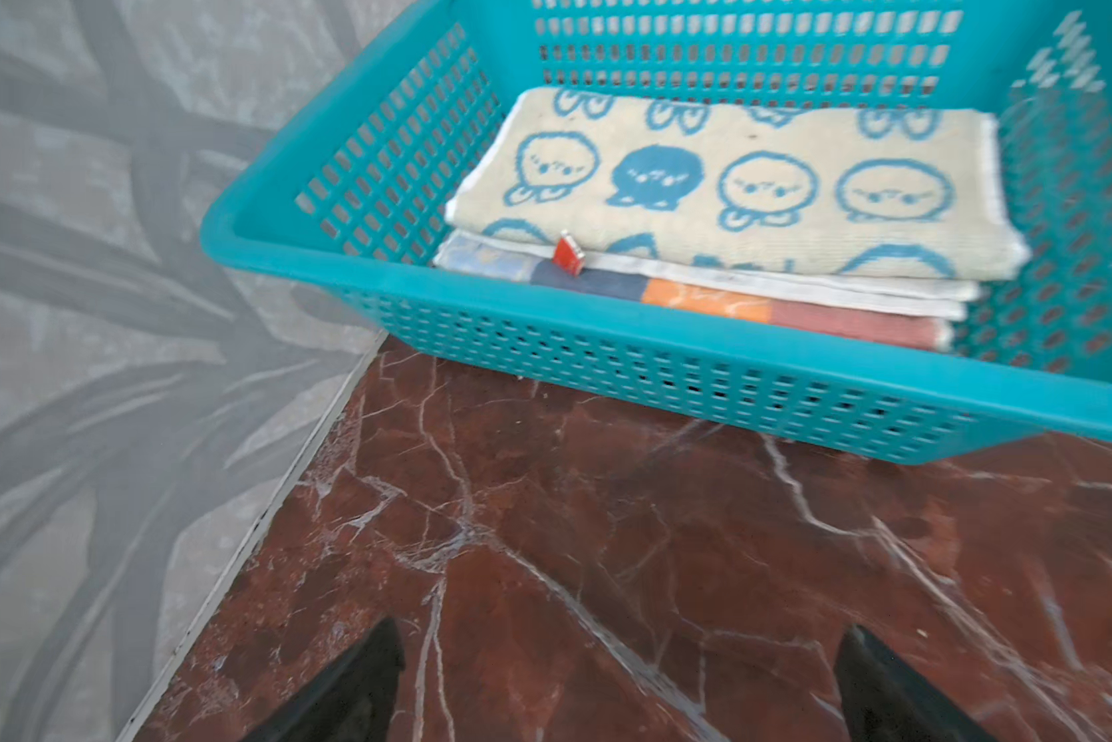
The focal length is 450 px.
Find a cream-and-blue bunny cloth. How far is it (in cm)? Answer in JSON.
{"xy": [739, 187], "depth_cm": 23.9}
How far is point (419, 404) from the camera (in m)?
0.26
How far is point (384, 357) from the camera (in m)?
0.28
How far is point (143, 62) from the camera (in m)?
0.21
